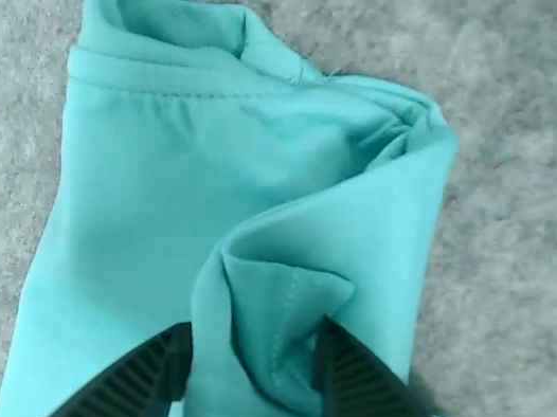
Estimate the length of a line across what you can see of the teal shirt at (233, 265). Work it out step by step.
Real span ≈ 12.1 cm
Endpoints: (47, 225), (419, 305)
Span in pixels = √((419 - 47)² + (305 - 225)²) = 381 px
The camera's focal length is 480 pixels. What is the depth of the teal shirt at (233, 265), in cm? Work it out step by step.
Depth = focal length · real span / span in pixels = 480 · 12.1 / 381 = 15.2 cm
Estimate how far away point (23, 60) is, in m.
0.171
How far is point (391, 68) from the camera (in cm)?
13.8
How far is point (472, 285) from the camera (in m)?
0.137
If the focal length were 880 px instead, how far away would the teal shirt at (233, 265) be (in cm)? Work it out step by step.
Depth = focal length · real span / span in pixels = 880 · 12.1 / 381 = 27.9 cm
